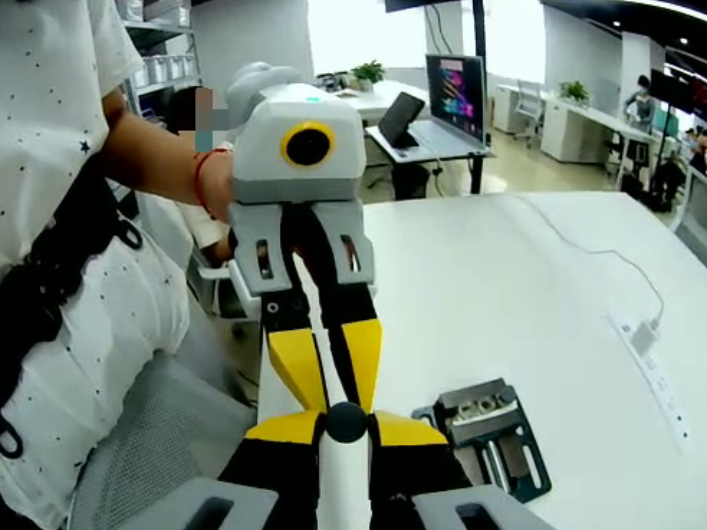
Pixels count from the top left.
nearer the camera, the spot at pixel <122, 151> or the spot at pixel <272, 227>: spot at pixel <272, 227>
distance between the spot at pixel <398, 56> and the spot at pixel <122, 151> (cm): 445
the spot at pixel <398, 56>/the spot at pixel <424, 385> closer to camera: spot at pixel <424, 385>
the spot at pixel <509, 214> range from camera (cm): 65
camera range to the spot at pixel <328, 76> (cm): 318
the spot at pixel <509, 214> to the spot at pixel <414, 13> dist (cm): 430
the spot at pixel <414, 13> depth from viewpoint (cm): 318
